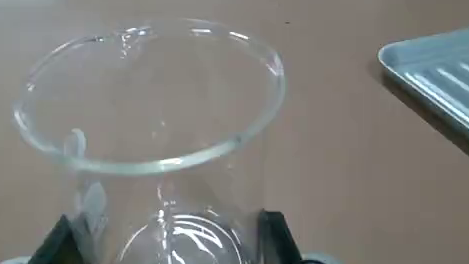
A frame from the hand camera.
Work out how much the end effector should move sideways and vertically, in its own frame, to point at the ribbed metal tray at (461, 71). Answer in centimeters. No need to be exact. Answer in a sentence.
Shift 20 centimetres right and 5 centimetres up.

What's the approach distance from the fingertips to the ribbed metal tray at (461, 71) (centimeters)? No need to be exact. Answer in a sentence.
That'd be 13 centimetres.

